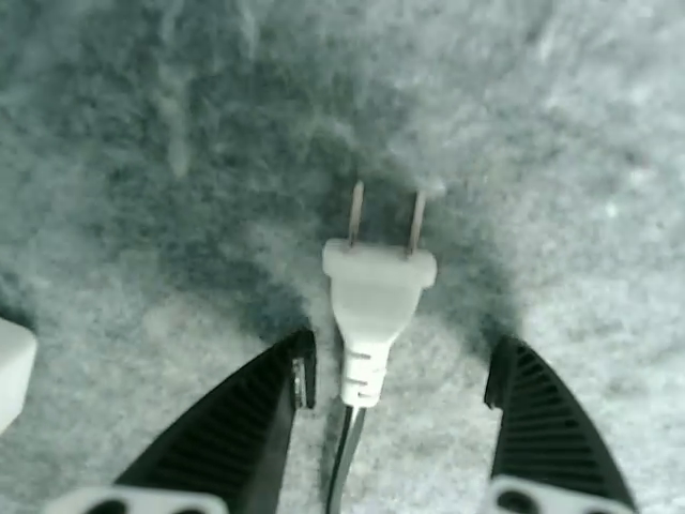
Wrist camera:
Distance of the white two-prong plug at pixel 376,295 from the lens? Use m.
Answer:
0.106
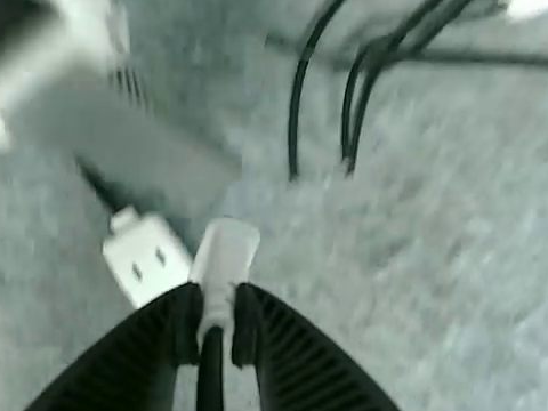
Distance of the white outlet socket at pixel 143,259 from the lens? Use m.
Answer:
0.220
